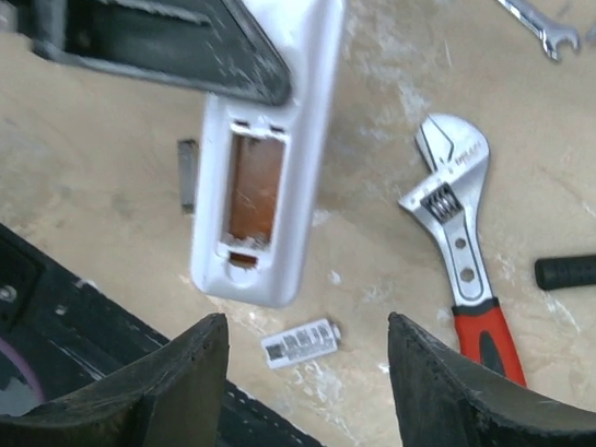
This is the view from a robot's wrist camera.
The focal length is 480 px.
Question: Farther one, the small white labelled cover at <302, 343> or the surface at <425, 359>?
Answer: the small white labelled cover at <302, 343>

Question: Estimate the distance between the camera and the remote at <268, 139>.
Answer: 18.4 centimeters

Question: Are the camera and the surface at <141, 3> more than 8.5 centimeters apart? Yes or no?
Answer: yes

Question: Measure how far the remote at <268, 139> and the small white labelled cover at <302, 343> are from each other.
Answer: 19.2 centimeters

